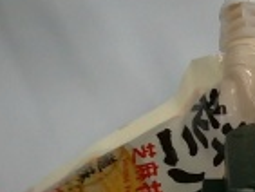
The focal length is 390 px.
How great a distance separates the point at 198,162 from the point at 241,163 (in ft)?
0.121

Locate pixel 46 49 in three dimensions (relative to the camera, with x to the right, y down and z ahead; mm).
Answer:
(-42, -24, 235)

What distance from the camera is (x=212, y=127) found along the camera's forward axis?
115 millimetres

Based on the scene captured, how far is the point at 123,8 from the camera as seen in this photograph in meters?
0.245

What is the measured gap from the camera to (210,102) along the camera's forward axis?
0.383 ft

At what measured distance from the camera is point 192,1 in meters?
0.244

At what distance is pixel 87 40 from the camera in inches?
9.28

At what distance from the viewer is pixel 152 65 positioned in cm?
22.2

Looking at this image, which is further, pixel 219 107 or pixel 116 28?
pixel 116 28

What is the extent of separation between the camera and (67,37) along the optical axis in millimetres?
238

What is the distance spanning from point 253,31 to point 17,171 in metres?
0.137

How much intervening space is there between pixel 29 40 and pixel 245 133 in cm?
17.1

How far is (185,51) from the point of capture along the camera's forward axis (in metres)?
0.225

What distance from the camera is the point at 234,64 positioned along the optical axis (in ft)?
0.347

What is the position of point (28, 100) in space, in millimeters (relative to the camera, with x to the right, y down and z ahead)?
(-48, 3, 219)

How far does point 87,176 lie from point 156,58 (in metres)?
0.105

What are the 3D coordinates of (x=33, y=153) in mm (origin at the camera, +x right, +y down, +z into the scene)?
(-43, 28, 203)

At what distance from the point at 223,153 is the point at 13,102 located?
0.451 feet

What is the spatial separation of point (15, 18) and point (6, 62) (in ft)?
0.098
